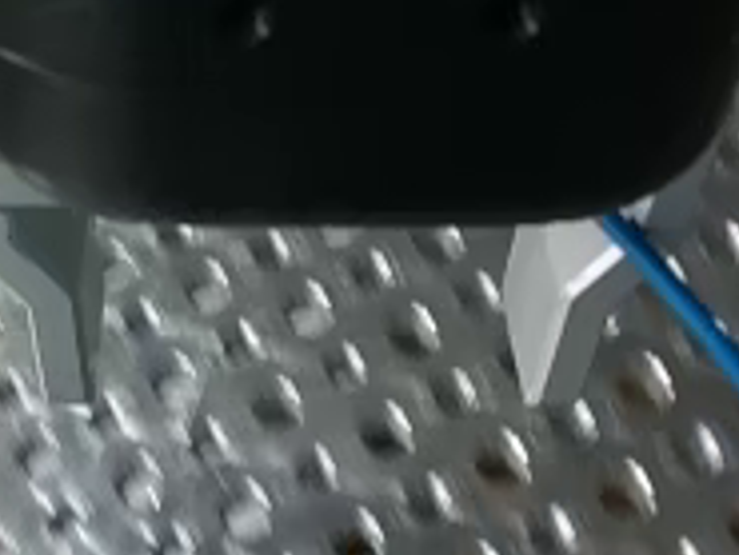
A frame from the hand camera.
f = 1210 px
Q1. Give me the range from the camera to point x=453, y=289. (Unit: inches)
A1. 9.1 inches

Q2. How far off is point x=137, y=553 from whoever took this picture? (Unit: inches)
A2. 8.2 inches

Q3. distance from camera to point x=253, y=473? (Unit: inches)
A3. 8.4 inches

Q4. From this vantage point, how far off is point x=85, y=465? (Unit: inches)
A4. 8.5 inches

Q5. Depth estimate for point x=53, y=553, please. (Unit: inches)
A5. 8.2 inches

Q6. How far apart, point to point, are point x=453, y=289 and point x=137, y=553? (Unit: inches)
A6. 3.0 inches

